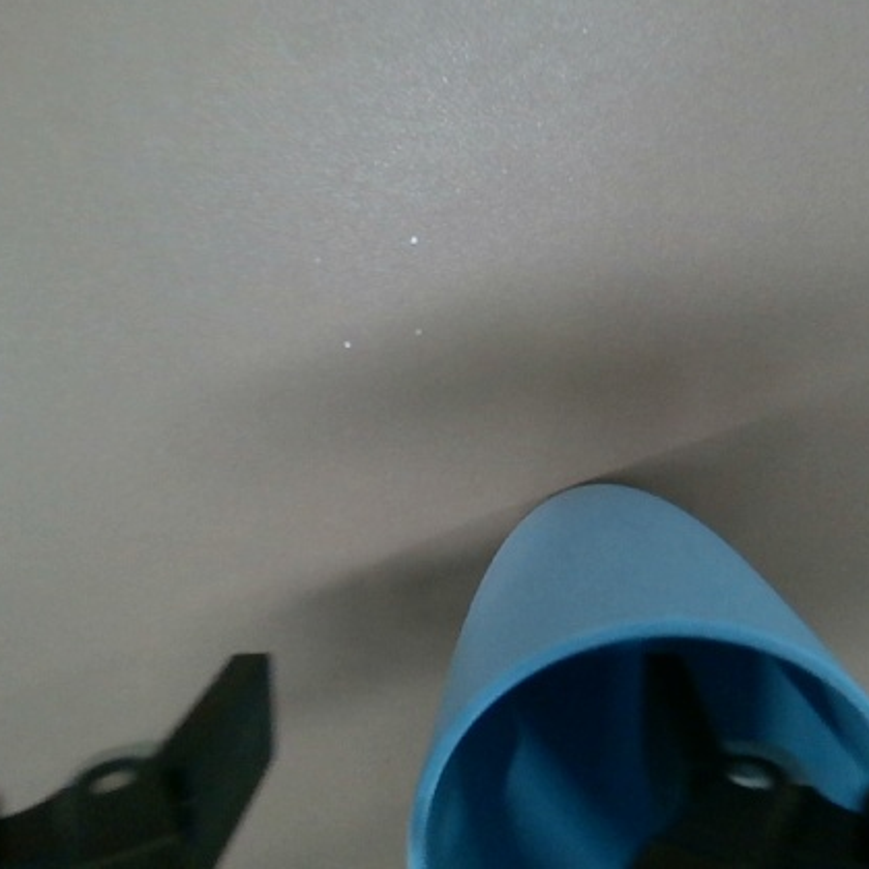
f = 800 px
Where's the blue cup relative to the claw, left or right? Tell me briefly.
Right!
